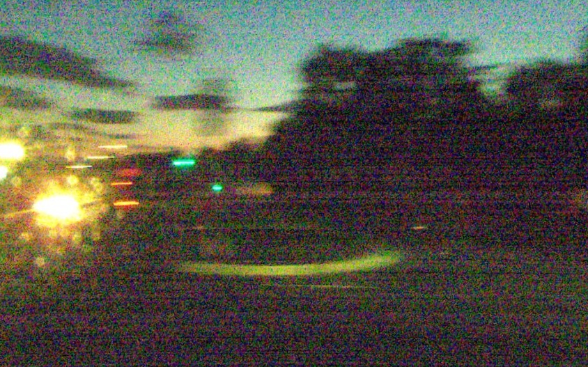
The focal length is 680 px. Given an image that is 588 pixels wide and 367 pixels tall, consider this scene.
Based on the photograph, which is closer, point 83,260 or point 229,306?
point 229,306

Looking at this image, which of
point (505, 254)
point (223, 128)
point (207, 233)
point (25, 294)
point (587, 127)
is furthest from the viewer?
point (587, 127)

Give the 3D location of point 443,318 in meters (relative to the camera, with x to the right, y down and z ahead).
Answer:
(1.74, 1.51, 7.89)

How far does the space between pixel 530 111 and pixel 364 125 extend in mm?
19070

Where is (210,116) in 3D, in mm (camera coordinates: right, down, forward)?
(-1672, -1275, 13730)

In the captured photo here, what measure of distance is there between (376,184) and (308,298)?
45.8m

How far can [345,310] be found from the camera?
8.37m

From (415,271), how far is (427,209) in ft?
88.0

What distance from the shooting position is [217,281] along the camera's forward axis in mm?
10862

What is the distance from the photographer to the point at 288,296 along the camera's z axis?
9.35 metres

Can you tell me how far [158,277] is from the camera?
38.2ft

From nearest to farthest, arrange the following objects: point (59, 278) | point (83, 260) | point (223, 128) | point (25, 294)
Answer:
1. point (25, 294)
2. point (59, 278)
3. point (223, 128)
4. point (83, 260)

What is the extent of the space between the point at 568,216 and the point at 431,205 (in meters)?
11.4

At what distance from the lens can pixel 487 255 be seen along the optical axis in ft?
51.4

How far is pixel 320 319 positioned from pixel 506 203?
31794 millimetres

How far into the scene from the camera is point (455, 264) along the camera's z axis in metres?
13.6

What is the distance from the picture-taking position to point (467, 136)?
4159 centimetres

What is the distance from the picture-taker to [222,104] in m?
13.8

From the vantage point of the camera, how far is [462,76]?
44.5 metres

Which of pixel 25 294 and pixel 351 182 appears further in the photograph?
pixel 351 182

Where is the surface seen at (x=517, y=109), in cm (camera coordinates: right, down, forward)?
(2220, -701, 6807)

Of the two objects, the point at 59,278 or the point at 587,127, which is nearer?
the point at 59,278

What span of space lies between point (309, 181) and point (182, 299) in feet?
202
